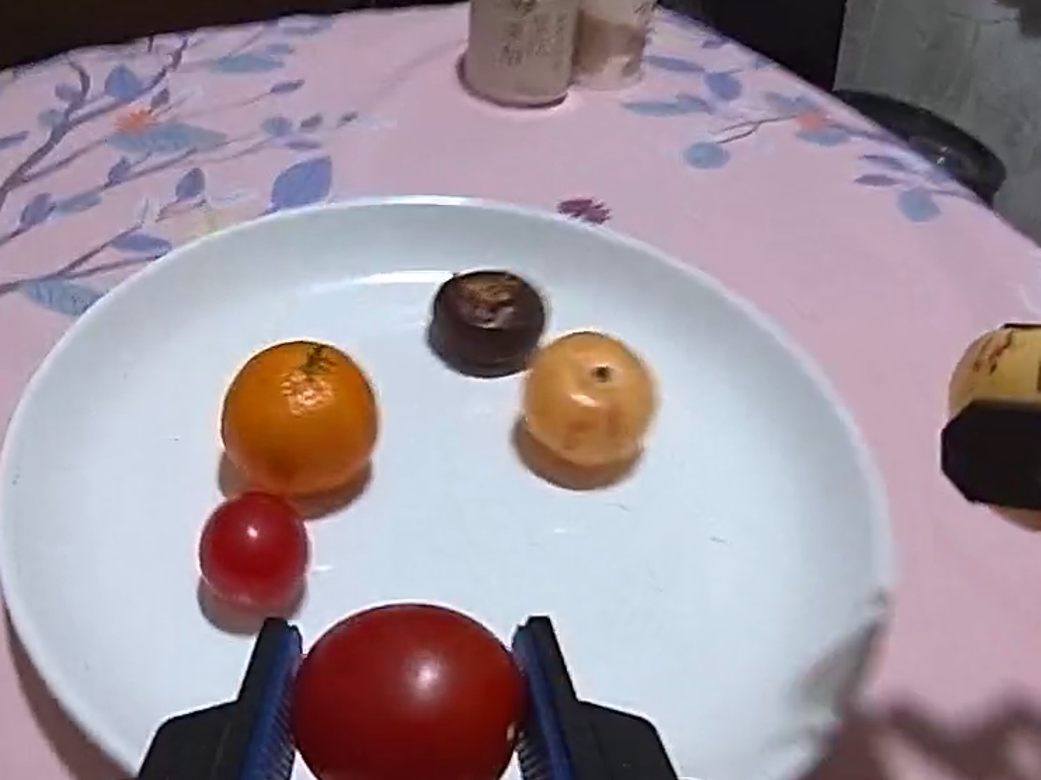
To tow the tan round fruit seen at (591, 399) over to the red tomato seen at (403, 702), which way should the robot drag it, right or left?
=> Left
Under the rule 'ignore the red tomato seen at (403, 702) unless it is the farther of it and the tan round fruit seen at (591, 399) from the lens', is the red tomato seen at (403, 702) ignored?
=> Yes
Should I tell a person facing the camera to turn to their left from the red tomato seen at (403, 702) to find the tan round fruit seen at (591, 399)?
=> Yes
